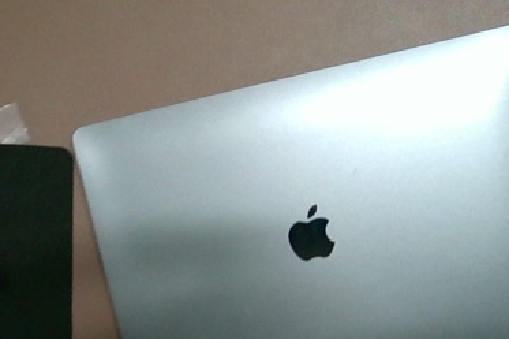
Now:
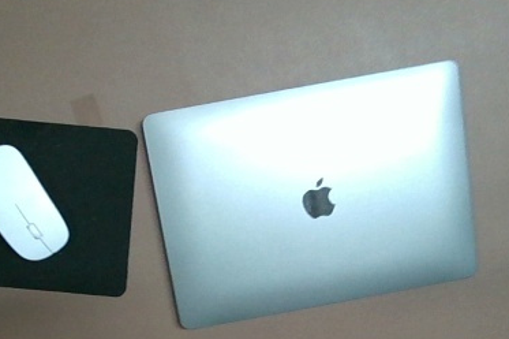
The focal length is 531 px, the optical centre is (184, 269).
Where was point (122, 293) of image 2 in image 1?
out of view
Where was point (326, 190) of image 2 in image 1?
[322, 223]
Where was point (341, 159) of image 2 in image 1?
[345, 177]
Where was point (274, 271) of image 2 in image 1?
[254, 328]
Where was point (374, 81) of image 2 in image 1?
[394, 63]
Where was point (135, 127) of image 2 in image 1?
[69, 144]
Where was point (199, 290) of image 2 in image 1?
out of view
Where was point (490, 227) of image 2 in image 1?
out of view
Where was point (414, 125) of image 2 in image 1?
[455, 125]
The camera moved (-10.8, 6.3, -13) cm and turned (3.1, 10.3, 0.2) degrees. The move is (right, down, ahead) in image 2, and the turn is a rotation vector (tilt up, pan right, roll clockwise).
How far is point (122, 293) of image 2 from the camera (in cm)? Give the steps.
Same point in image 1: out of view, so can't triangulate
Depth by eye ~ 52.6 cm
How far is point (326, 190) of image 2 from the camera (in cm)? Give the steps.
Same point in image 1: (322, 223)
Lens distortion: small
Without the rotation = (322, 223) rotated by (-3.1, -10.3, -0.2) degrees = (223, 253)
Disparity in x = 223 - 326 = -103 px
Pixels from centre = 223 - 184 = 39 px
Depth = (focal length * move right - pixels from centre * move ahead) / disparity = (531 * (-10.8) - 39 * (-13)) / (-103) = (-5734.8 - (-507)) / (-103) = -5227.8 / (-103) = 50.8 cm
